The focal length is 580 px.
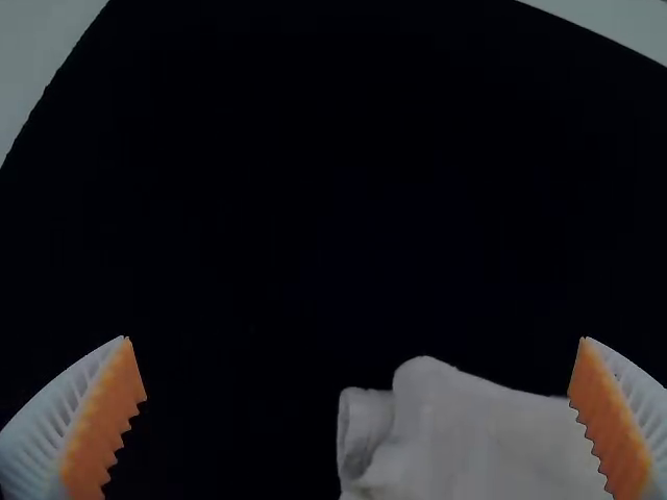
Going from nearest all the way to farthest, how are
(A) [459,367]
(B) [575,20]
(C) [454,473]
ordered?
(C) [454,473] → (A) [459,367] → (B) [575,20]

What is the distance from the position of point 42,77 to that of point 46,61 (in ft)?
0.072

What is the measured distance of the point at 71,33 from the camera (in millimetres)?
458

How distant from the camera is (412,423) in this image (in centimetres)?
32.0

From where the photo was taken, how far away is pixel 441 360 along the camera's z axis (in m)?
0.385

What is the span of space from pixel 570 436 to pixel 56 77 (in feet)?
1.679

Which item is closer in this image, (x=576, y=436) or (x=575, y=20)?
(x=576, y=436)

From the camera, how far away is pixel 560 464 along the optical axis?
330 mm

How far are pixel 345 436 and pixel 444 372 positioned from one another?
0.075 m

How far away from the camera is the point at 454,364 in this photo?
0.386m

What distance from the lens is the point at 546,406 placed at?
341 millimetres

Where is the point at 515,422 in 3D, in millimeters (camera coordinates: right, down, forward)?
(95, 101, 336)

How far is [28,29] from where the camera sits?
45.0cm

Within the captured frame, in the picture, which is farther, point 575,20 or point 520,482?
point 575,20

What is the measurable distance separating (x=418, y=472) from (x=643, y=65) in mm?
617

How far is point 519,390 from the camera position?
36.1cm

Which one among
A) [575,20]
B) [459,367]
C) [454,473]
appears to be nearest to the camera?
[454,473]

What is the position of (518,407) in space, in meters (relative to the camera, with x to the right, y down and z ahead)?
(0.098, 0.093, 0.341)

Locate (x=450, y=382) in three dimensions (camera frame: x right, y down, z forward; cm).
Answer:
(5.4, 7.6, 34.6)

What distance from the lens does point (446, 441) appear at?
0.321m

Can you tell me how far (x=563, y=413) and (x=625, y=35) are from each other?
59.2 centimetres

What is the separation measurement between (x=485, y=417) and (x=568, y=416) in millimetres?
58

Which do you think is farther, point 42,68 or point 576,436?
point 42,68
